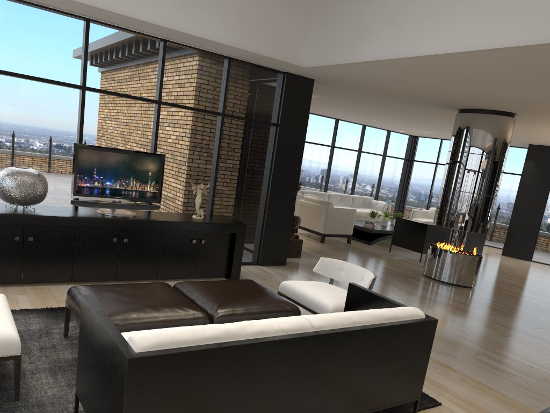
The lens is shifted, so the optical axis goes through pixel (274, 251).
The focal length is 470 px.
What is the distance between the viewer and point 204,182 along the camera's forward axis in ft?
20.6

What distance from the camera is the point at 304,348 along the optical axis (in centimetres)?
247

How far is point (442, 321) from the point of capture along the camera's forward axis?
563 cm

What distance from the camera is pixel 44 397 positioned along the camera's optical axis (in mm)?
2863

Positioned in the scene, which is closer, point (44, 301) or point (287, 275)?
point (44, 301)

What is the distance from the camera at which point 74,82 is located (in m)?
5.13

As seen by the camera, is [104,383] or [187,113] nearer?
[104,383]

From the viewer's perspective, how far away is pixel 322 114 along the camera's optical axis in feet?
38.1

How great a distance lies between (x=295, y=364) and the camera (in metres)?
2.47

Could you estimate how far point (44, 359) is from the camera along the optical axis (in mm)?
3311

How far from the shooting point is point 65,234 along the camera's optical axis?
4791 millimetres

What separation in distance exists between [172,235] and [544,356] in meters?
4.22

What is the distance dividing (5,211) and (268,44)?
3401mm

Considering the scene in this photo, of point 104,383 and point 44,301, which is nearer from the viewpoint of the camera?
point 104,383

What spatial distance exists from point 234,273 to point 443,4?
3636 millimetres

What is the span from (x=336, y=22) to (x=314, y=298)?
10.8 ft

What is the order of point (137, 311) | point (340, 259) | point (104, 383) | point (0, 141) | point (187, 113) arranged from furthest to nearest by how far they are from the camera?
point (340, 259) → point (187, 113) → point (0, 141) → point (137, 311) → point (104, 383)

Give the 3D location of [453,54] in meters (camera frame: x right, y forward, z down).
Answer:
(1.61, 4.27, -1.78)

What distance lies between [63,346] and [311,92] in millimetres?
4842

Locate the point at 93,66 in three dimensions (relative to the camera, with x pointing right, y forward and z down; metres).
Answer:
(-1.99, 5.19, -2.02)

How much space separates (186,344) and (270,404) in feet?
2.02

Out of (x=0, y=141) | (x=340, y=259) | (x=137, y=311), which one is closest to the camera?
(x=137, y=311)

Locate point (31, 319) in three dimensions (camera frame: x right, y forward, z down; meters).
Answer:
(-2.02, 3.93, 0.56)
